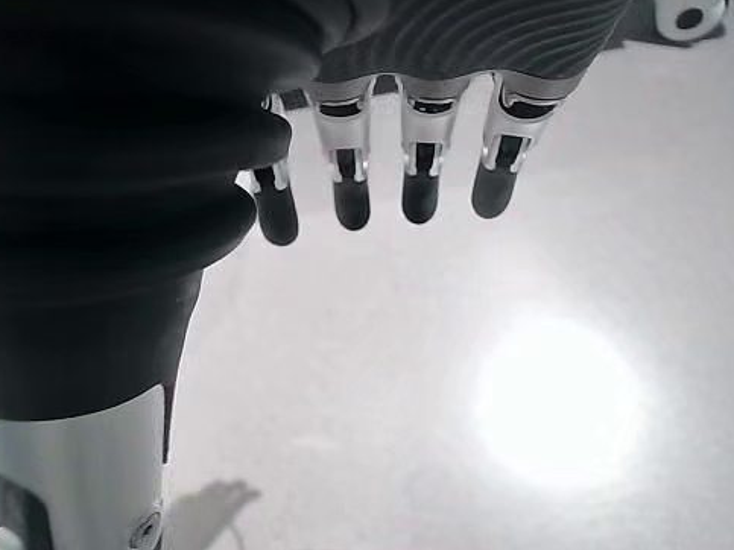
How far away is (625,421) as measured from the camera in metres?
0.517

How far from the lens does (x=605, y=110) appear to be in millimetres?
643

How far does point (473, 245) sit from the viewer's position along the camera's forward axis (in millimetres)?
607

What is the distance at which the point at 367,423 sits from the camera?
55.8cm

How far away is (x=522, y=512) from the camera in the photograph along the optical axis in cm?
50.6

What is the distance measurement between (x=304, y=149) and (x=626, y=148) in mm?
442

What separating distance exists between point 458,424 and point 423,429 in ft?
0.135

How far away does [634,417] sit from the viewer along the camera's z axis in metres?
0.517

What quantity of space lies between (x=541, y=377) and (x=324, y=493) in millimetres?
287

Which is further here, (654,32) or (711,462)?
(654,32)

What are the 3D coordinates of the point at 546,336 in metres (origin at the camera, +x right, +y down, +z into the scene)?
(0.218, 0.075, 0.559)

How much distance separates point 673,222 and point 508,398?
12.16 inches

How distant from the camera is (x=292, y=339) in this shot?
60.3cm

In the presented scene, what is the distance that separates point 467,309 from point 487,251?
0.266 ft

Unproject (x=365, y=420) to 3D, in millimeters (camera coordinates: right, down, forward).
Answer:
(-1, 174, 560)

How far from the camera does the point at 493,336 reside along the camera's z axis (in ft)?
1.863

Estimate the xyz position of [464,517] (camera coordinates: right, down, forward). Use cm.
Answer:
(10.9, 27.0, 51.3)

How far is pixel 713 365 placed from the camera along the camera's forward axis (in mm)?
521

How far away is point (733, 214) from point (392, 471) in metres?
0.528
